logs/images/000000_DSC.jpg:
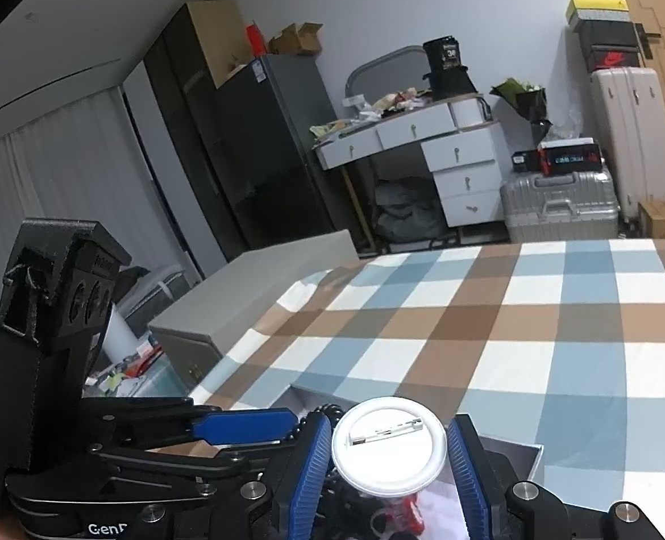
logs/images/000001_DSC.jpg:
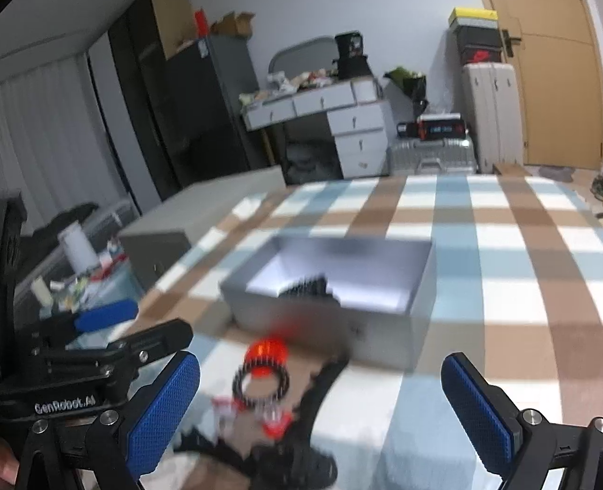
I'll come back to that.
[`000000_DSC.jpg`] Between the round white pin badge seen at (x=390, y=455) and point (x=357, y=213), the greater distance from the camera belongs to point (x=357, y=213).
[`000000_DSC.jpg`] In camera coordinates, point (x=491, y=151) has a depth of 1.43 m.
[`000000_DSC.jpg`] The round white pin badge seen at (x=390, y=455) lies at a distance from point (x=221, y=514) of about 0.07 m.
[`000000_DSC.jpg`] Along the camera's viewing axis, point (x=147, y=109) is 2.64 m out.
